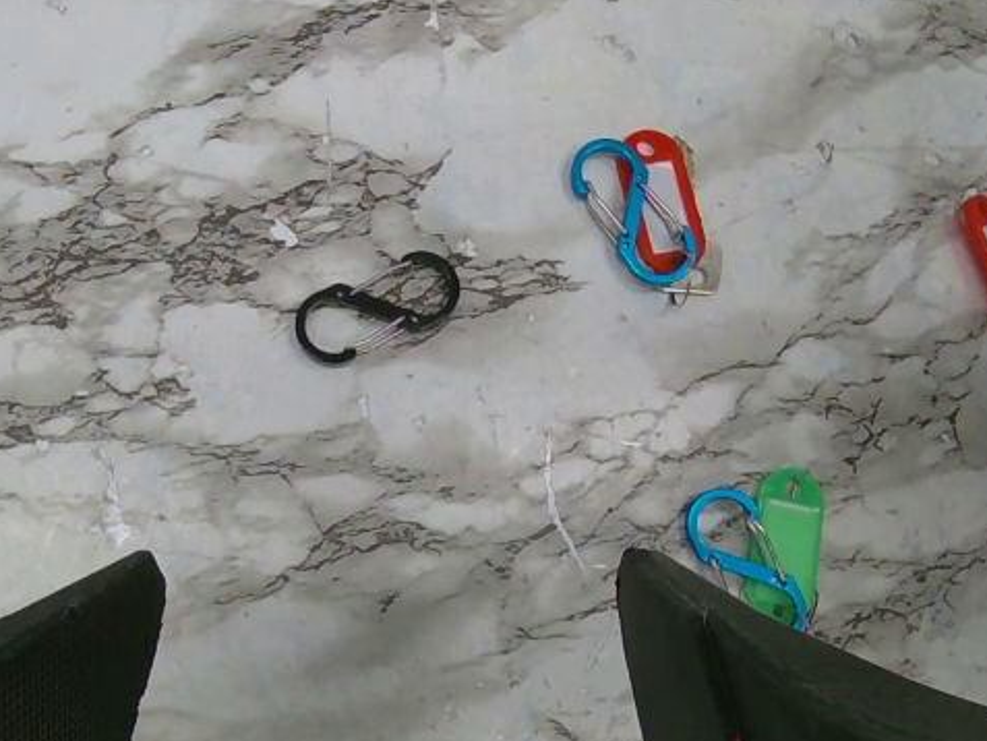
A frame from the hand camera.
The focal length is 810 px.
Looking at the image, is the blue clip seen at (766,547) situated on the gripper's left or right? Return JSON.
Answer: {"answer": "right"}
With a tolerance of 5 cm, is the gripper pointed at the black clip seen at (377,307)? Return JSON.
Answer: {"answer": true}
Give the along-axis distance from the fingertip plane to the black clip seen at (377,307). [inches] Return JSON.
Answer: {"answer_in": 4.2}
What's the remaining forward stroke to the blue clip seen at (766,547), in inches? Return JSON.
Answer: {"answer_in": 2.4}
